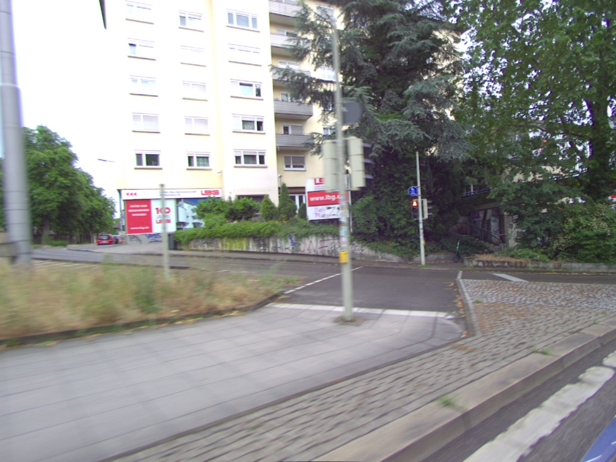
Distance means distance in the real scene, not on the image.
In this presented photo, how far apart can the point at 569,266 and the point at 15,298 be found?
62.5 ft

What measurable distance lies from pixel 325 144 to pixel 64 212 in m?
73.9

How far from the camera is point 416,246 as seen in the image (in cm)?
1994

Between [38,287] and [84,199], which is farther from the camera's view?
[84,199]

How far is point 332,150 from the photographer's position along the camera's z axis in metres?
6.68

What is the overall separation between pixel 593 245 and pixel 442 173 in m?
8.19

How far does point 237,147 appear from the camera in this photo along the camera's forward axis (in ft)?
101

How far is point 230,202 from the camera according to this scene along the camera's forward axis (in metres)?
24.7

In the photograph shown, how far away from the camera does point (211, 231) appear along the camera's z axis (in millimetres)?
22921

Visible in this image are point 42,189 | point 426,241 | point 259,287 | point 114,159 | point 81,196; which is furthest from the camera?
point 81,196

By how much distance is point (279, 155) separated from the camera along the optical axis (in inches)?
1330

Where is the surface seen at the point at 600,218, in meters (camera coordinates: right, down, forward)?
(12.78, -0.53, 16.28)

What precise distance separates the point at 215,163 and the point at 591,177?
25.5m

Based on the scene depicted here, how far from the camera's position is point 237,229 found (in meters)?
21.9

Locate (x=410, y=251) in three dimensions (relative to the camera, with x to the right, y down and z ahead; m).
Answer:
(5.22, 1.00, 19.34)

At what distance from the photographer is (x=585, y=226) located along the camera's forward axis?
16.3 m

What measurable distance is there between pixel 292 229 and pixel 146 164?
50.8 feet

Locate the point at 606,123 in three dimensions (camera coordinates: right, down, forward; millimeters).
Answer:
(12732, -4431, 15813)

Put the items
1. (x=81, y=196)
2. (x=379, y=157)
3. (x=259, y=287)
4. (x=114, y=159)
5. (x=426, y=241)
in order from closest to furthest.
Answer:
1. (x=259, y=287)
2. (x=379, y=157)
3. (x=426, y=241)
4. (x=114, y=159)
5. (x=81, y=196)

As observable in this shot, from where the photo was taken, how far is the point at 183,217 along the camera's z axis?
3084cm

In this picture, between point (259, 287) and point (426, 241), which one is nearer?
point (259, 287)

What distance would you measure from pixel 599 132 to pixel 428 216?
27.2 ft

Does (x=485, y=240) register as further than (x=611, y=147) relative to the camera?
Yes
